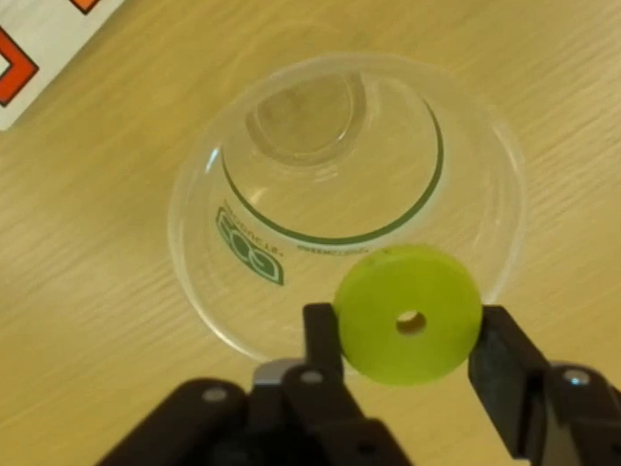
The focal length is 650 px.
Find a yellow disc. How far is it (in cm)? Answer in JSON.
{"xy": [405, 300], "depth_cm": 15.7}
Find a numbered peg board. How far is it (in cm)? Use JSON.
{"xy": [44, 8], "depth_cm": 22.2}
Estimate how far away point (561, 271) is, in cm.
31.1
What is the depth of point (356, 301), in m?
0.158
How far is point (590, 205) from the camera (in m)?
0.294
